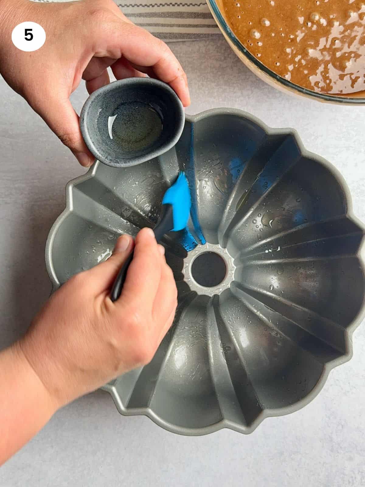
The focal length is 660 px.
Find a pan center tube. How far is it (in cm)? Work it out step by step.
Position in the image: (209, 269)
Edge pixels: (201, 294), (216, 244)
Apparent span = √((216 − 201)² + (294 − 244)²) = 52 px
Actual span ≈ 4.3 cm
Depth = focal length × actual span / apparent span = 660 × 4.3 / 52 = 54.6 cm
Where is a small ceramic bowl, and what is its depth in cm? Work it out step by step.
Position in the image: (131, 120)
Edge pixels: (82, 135), (182, 106)
Apparent span = √((182 − 82)² + (135 − 106)²) = 104 px
Actual span ≈ 7.2 cm
Depth = focal length × actual span / apparent span = 660 × 7.2 / 104 = 45.7 cm
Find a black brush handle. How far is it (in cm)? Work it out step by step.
Position in the image: (158, 235)
Edge pixels: (110, 298), (172, 205)
Apparent span = √((172 − 110)² + (298 − 205)²) = 112 px
Actual span ≈ 8.3 cm
Depth = focal length × actual span / apparent span = 660 × 8.3 / 112 = 48.9 cm
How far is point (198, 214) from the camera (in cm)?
54.9
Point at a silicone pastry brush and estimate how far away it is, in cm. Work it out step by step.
Position in the image: (165, 224)
Edge pixels: (111, 300), (188, 186)
Apparent span = √((188 − 111)² + (300 − 186)²) = 138 px
Actual span ≈ 10.5 cm
Depth = focal length × actual span / apparent span = 660 × 10.5 / 138 = 50.2 cm
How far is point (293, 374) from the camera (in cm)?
49.0
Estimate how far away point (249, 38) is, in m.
0.487
